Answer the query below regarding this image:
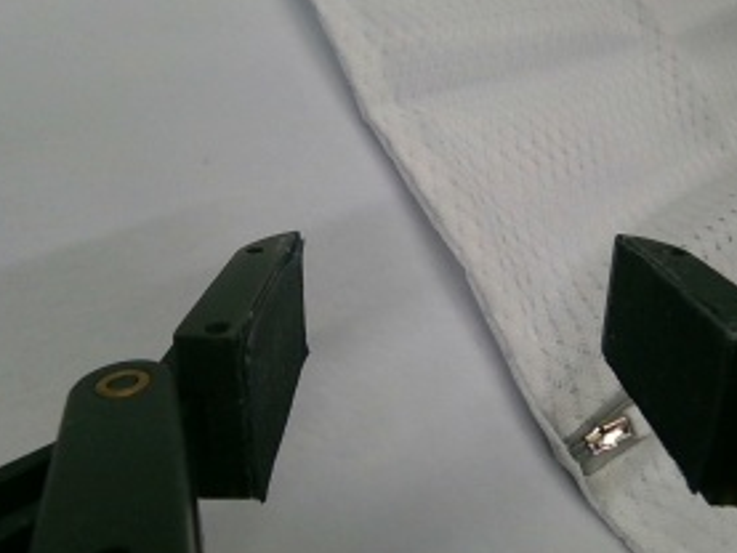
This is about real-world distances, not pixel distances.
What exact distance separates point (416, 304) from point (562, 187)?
6.9 cm

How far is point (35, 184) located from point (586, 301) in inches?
5.79

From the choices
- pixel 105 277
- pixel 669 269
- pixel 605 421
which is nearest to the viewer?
pixel 669 269

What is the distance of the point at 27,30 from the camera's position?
147 millimetres

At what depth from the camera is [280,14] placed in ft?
0.567

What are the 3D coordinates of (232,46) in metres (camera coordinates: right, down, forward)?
(-0.038, -0.065, 0.164)

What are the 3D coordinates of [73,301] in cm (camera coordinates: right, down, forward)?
(-6.4, 0.5, 12.9)

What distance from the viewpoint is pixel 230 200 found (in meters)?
0.148

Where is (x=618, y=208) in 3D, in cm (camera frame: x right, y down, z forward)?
(8.4, -2.3, 19.0)

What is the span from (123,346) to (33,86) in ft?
0.226

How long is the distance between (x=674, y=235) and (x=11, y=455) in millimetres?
189

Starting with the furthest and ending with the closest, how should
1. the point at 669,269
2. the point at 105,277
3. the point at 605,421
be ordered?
1. the point at 605,421
2. the point at 105,277
3. the point at 669,269

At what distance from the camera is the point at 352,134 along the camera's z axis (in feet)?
0.545

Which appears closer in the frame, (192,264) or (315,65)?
(192,264)

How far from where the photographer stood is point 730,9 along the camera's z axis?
0.840 ft

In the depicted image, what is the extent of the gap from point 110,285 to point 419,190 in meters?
0.084

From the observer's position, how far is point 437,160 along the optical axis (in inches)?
6.71

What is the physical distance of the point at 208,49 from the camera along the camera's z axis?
0.529 ft

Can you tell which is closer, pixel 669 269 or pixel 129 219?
pixel 669 269

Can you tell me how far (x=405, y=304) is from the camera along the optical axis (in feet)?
0.504

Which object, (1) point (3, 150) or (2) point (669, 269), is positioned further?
(1) point (3, 150)

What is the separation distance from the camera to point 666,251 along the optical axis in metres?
0.096

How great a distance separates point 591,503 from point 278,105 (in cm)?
13.7
